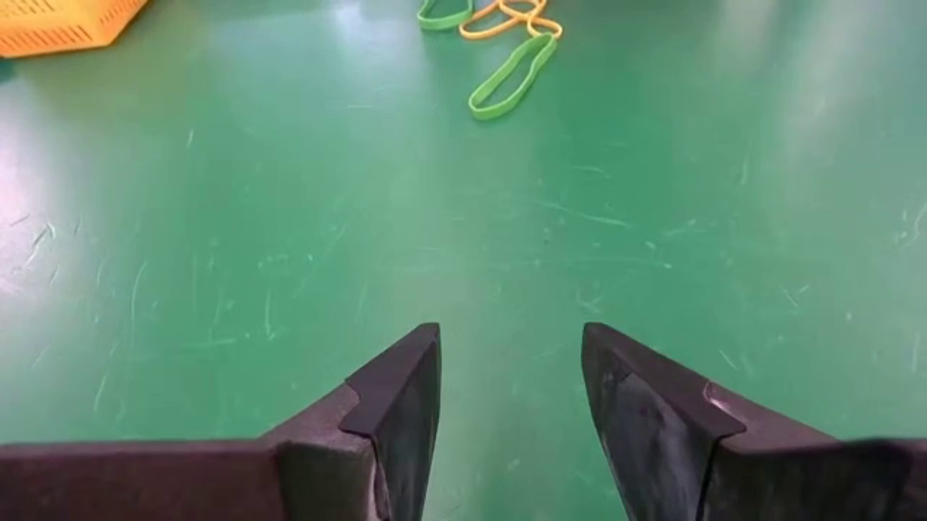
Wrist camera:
Query: What's the forward offset of the yellow basket at pixel (47, 26) from the fingertips along the tool axis (mm)? Just the number.
Result: 283
Query: how much left or right till im lined up with the yellow basket at pixel (47, 26)
(in mm)
Result: left 320
